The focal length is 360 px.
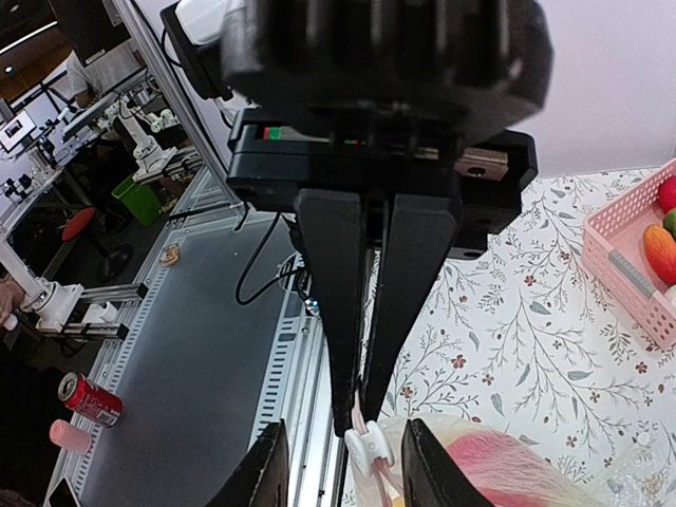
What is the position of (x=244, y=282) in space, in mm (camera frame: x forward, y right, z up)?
(659, -178, -58)

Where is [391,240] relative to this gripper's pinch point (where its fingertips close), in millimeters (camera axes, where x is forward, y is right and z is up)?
(5, 13, 55)

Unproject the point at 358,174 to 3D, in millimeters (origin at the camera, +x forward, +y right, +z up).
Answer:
(100, 5, 22)

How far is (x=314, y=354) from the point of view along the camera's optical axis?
19.96 inches

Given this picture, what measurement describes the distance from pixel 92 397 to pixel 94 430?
0.12 m

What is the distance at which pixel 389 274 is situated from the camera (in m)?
0.10

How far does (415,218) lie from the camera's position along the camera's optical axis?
96 mm

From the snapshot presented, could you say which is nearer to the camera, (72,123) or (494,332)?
(494,332)

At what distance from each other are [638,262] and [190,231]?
936mm

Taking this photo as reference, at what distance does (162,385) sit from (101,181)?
3464 millimetres

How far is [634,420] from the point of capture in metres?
0.29

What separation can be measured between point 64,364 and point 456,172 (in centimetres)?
265.5

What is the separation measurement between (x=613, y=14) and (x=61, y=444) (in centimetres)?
121.5

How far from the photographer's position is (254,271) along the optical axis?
67.0 centimetres

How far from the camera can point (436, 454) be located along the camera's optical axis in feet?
0.23

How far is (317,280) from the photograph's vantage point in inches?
4.00

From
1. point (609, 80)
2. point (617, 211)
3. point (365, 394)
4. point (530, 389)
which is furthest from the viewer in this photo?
point (609, 80)

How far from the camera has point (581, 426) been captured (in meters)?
0.32

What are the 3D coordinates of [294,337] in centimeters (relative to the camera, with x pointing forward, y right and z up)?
(53.8, -7.0, -13.1)

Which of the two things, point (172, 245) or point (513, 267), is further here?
point (172, 245)

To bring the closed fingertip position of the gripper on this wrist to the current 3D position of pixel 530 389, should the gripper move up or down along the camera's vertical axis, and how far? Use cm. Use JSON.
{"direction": "down", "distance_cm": 11.3}

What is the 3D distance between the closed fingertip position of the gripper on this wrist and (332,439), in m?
0.36

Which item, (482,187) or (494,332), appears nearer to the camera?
(482,187)

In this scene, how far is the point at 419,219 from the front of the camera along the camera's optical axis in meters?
0.10

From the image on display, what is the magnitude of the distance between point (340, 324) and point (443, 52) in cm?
8.4

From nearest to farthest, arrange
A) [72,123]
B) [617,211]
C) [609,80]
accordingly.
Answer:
[617,211], [609,80], [72,123]

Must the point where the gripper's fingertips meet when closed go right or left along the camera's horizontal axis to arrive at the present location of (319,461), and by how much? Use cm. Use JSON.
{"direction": "left", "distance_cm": 2.6}
